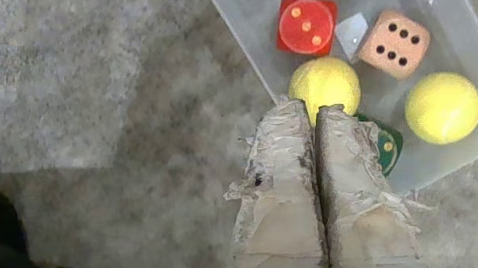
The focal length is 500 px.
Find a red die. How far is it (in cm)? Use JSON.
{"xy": [306, 29], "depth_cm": 43.5}
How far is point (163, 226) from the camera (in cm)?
54.0
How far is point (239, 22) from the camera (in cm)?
48.8
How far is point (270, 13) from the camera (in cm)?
48.4
